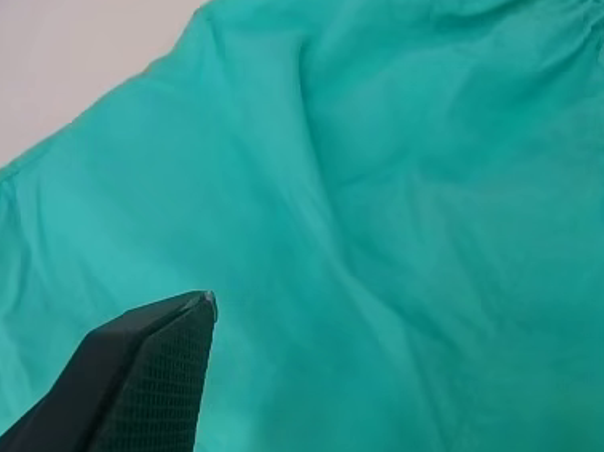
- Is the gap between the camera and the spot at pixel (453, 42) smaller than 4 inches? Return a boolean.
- false
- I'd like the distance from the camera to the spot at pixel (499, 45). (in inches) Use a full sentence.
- The z-distance from the camera to the spot at pixel (499, 45) is 9.4 inches.
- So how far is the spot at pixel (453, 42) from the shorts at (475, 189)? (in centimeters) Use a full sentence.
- The distance from the spot at pixel (453, 42) to the shorts at (475, 189) is 8.3 centimeters.
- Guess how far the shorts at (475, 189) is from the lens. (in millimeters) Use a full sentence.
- The shorts at (475, 189) sits 199 millimeters from the camera.
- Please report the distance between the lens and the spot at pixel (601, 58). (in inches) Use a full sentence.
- The depth of the spot at pixel (601, 58) is 8.7 inches.
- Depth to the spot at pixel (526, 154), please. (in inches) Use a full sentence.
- The camera sees the spot at pixel (526, 154) at a depth of 8.0 inches.
